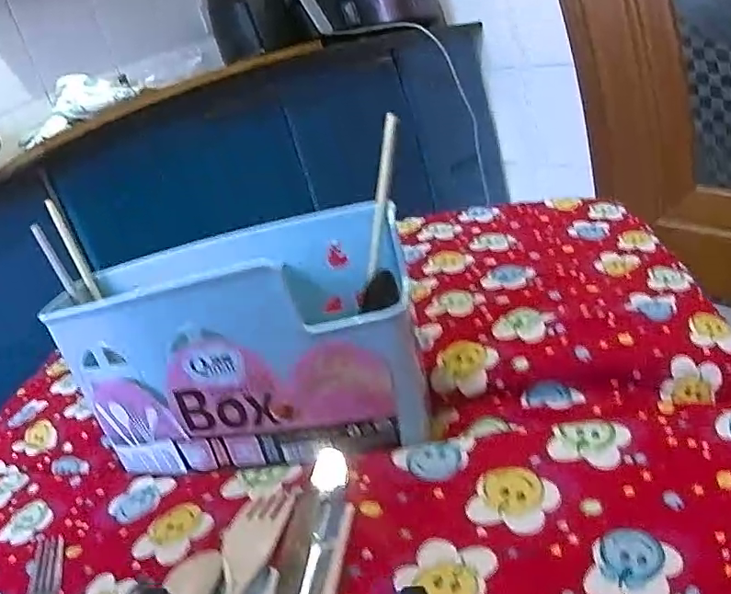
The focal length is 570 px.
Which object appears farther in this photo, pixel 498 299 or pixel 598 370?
pixel 498 299

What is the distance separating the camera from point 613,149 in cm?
140.4

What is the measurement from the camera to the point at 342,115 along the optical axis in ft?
3.846

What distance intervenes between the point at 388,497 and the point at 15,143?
4.165ft

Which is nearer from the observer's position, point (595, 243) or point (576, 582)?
point (576, 582)

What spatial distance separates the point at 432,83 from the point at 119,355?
130.4 centimetres

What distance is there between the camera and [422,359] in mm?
324

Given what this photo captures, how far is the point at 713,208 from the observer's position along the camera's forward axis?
4.204ft

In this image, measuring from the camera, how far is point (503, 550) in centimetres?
19.9

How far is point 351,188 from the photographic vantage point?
121.3 centimetres

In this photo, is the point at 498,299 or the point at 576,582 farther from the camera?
the point at 498,299

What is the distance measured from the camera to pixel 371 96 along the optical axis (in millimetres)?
1232

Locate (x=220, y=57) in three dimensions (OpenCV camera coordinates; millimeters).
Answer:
(-370, -699, 1464)

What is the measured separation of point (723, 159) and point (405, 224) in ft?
3.738

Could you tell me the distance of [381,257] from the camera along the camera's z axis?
0.288 metres

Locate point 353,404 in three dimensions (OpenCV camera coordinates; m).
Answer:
(-0.006, 0.051, 0.267)

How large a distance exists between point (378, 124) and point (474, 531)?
115.6 cm
